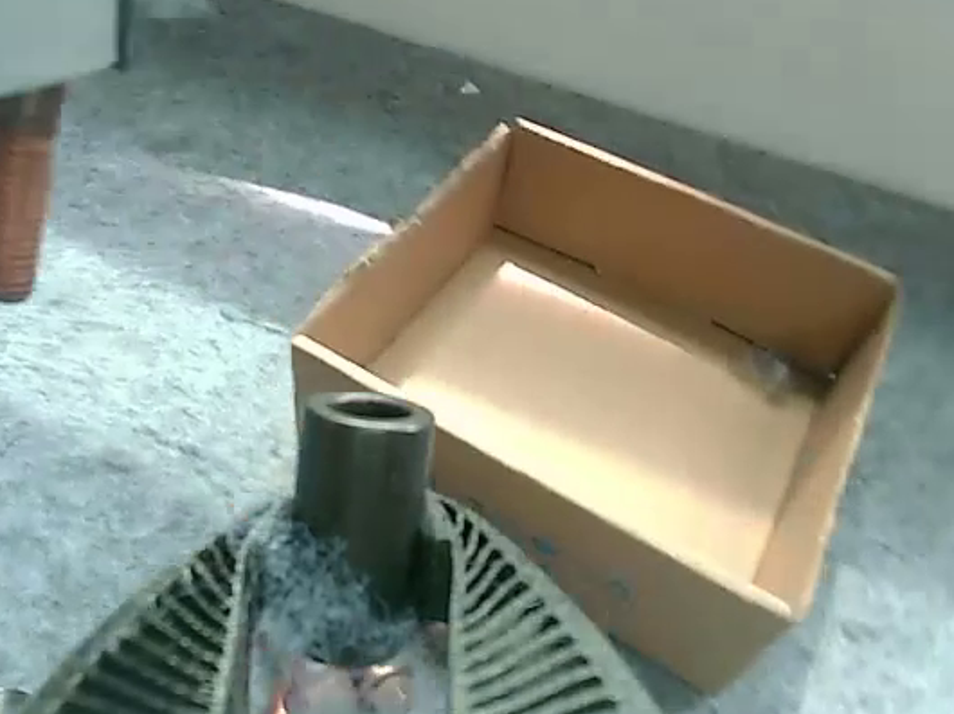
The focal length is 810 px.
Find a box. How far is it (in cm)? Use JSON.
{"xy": [643, 364], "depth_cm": 31.9}
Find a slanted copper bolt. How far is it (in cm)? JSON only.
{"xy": [24, 119], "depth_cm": 11.5}
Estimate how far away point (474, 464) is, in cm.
22.9
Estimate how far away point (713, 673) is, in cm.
22.7
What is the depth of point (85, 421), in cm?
28.3
